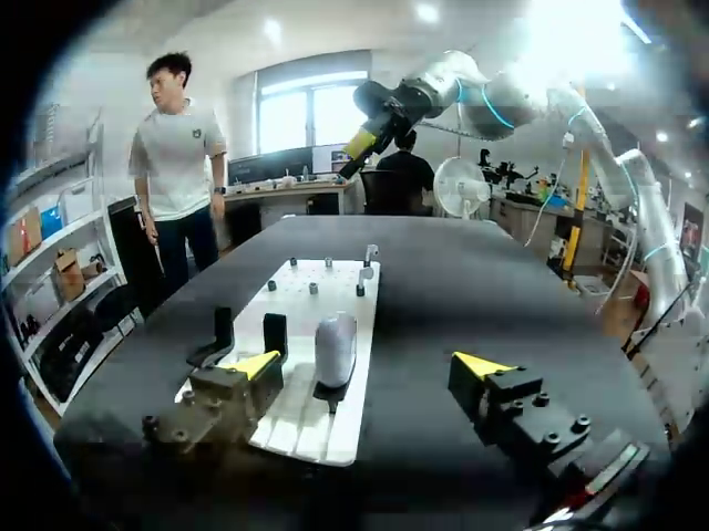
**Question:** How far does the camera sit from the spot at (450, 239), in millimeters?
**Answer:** ~495 mm.

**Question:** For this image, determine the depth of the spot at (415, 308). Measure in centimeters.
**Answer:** ~26.7 cm.

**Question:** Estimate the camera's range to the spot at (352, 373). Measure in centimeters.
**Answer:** ~17.5 cm.

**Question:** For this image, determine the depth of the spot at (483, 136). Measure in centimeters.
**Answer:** ~34.3 cm.

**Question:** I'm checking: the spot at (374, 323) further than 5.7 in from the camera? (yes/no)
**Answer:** Yes.

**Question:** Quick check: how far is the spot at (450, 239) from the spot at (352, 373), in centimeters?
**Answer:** ~40.8 cm.

